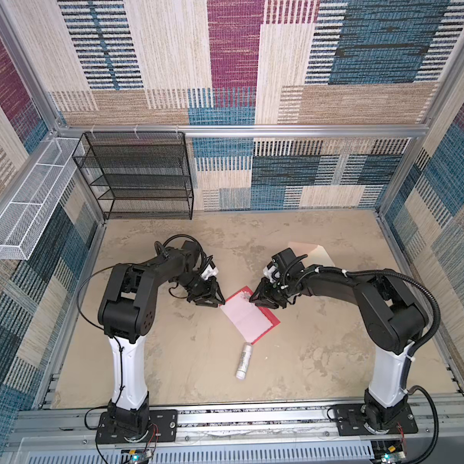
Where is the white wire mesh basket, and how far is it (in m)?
(13, 234), 0.713 m
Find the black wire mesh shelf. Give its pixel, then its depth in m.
(133, 175), 1.117 m
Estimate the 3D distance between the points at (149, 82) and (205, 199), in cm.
48.2
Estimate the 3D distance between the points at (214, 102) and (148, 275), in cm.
60.7
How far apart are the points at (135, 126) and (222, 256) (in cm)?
54.3
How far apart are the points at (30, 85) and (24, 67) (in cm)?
4.8
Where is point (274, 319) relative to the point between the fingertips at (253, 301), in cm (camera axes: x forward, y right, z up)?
-1.8, 6.8, -5.3
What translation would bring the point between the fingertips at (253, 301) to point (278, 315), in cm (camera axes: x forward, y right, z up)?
-2.5, 7.7, -3.9
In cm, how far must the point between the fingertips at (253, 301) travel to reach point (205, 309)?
15.6
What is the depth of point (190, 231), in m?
1.17
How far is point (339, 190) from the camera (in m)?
1.20
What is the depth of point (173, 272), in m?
0.72
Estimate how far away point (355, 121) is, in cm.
96.3
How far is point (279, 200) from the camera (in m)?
1.23
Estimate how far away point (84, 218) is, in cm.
113.8
